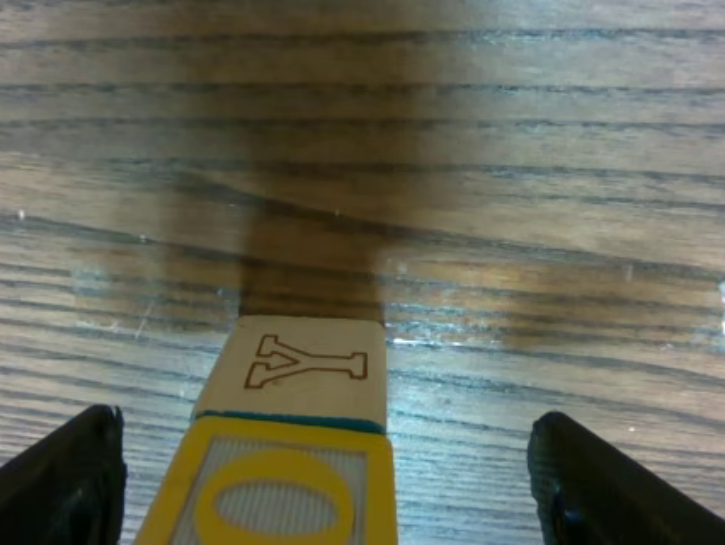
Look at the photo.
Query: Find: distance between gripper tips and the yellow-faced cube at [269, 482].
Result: About 2.5 cm
